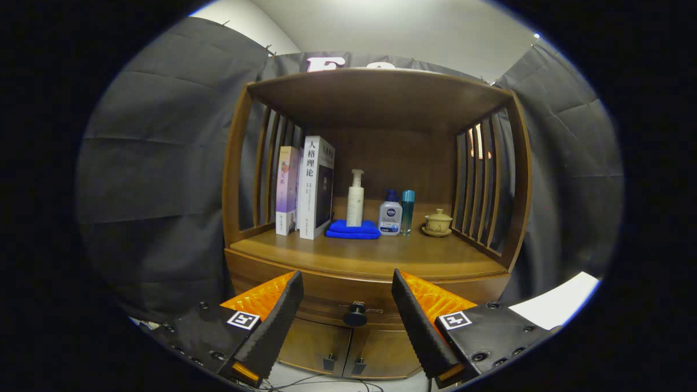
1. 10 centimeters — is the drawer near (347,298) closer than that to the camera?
No.
